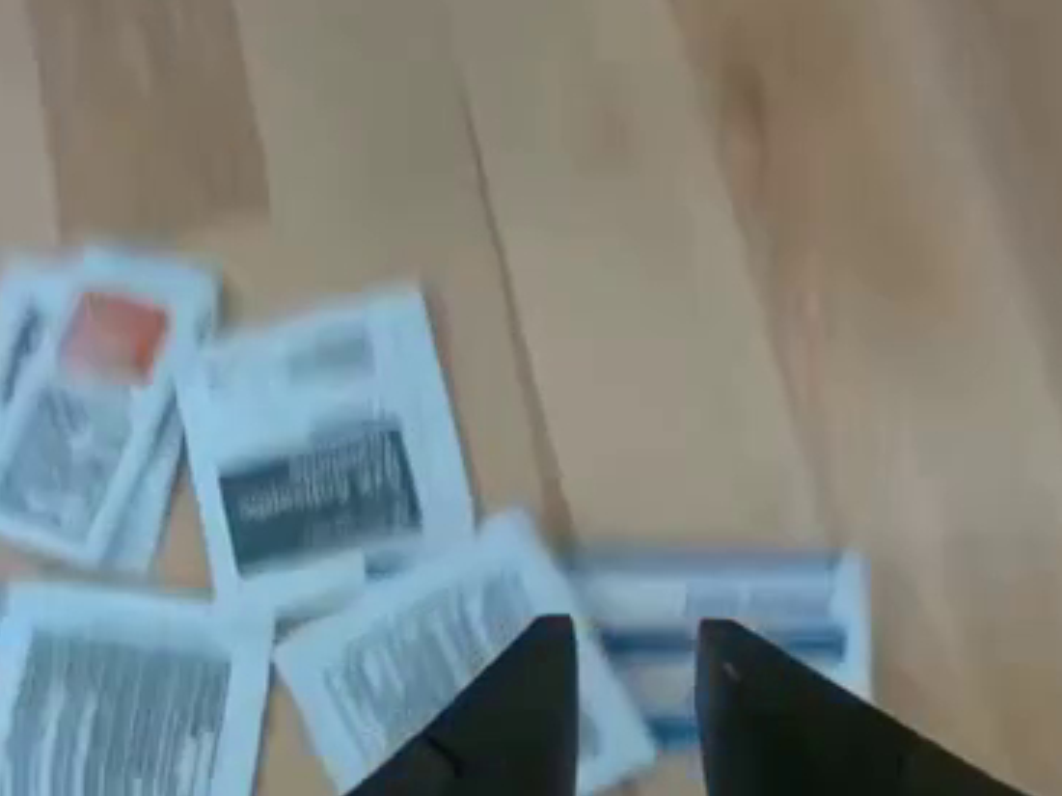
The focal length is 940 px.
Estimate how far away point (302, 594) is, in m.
0.17
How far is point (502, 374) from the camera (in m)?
0.17
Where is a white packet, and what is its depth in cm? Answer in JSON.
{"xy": [325, 450], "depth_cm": 17.5}
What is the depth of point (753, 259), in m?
0.17
